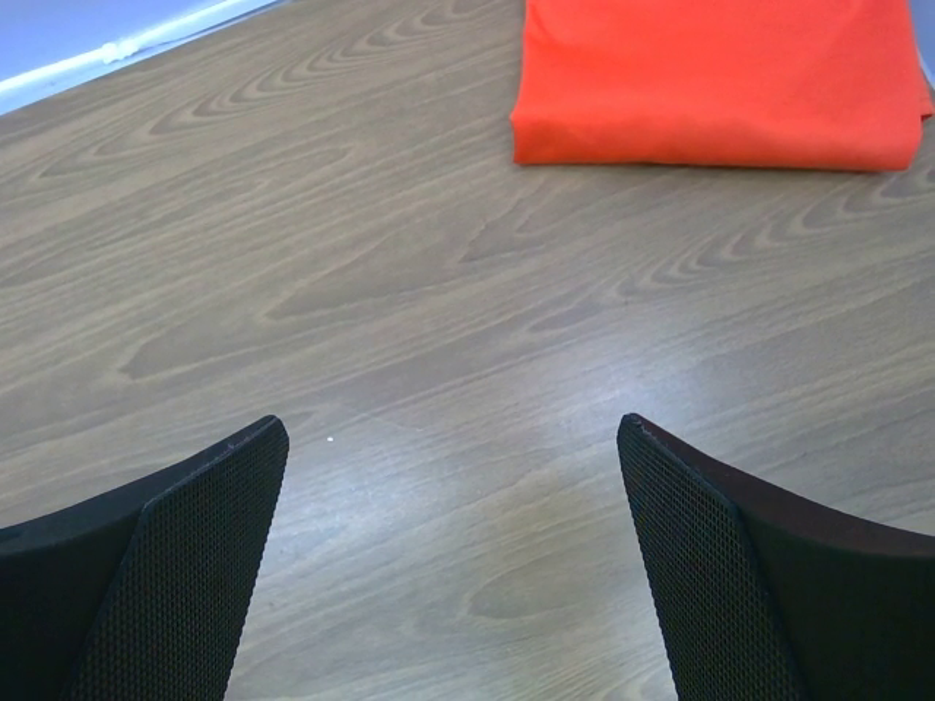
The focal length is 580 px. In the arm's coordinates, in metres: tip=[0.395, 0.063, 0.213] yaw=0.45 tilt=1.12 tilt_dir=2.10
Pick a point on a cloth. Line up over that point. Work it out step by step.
Cloth: pixel (786, 83)
Where the gripper would land: (511, 465)
Error right in the picture ~ 0.169 m
Error up in the picture ~ 0.214 m
Picture right, in the arm's axes = (cos(yaw), sin(yaw)) = (cos(0.45), sin(0.45)) = (0.900, 0.435)
Picture up, in the arm's axes = (-sin(yaw), cos(yaw)) = (-0.435, 0.900)
Move = error right * picture right + error up * picture up = 0.169 * (0.900, 0.435) + 0.214 * (-0.435, 0.900) = (0.059, 0.266) m
Goal = tip + move = (0.395, 0.063) + (0.059, 0.266) = (0.454, 0.329) m
Length of the move = sqrt(0.059**2 + 0.266**2) = 0.272 m
Lined up before the move (within 0.02 m)? 0.272 >= 0.02, so no
